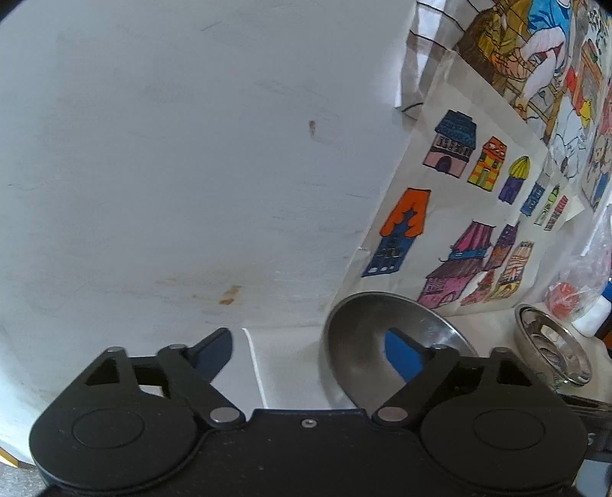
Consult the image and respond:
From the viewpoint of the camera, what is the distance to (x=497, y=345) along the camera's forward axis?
282 millimetres

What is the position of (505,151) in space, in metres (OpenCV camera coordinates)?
(0.170, -0.096, 0.190)

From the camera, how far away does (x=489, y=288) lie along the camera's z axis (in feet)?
1.009

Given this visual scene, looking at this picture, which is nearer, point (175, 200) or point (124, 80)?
point (124, 80)

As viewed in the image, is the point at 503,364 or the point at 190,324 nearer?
the point at 503,364

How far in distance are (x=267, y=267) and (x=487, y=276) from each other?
258 mm

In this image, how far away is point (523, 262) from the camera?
0.319m

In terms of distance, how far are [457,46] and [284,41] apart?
0.113 metres

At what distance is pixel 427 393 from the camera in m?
0.065

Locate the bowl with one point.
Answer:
(367,344)

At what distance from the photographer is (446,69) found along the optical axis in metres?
0.134

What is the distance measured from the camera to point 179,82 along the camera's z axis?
10.4 cm

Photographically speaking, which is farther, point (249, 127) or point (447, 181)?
point (447, 181)

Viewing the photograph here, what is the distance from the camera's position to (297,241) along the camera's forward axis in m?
0.181

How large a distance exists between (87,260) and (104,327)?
0.060 m

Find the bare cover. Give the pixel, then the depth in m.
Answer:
[291, 363], 0.192 m

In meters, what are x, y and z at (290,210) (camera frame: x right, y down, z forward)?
(-0.011, -0.031, 0.166)

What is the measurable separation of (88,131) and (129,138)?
2.4 cm

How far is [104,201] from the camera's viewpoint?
0.403 ft
